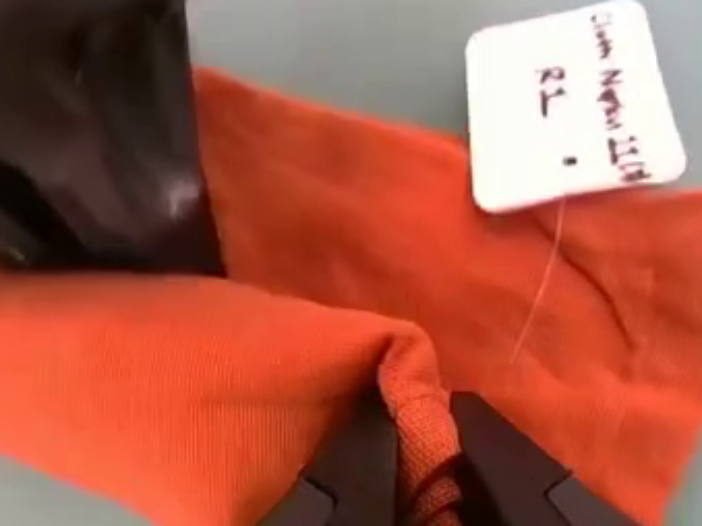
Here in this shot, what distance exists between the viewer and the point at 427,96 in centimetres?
18.3

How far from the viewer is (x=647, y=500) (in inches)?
5.47

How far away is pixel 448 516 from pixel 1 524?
17.5cm

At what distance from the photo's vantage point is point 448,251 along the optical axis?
17.0cm

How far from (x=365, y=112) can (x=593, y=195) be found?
0.065 metres

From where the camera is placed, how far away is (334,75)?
19.3 cm

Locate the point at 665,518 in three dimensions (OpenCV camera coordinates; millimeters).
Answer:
(69, 56, 142)

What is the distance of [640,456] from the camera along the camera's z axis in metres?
0.142

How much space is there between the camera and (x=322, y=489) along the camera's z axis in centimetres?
6.9

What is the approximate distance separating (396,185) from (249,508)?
0.320 feet

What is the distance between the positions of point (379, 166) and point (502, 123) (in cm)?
3.3

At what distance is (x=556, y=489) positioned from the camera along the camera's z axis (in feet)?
0.228

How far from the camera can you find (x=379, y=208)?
17.9 centimetres

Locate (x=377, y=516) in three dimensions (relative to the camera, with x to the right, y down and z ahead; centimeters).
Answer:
(0.3, 2.5, 6.3)

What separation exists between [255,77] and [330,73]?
24mm

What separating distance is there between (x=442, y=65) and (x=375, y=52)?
20 mm

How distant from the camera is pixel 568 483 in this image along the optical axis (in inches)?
2.81

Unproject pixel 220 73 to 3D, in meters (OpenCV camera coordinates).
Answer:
(-0.039, -0.057, 0.204)

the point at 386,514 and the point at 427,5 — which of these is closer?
the point at 386,514
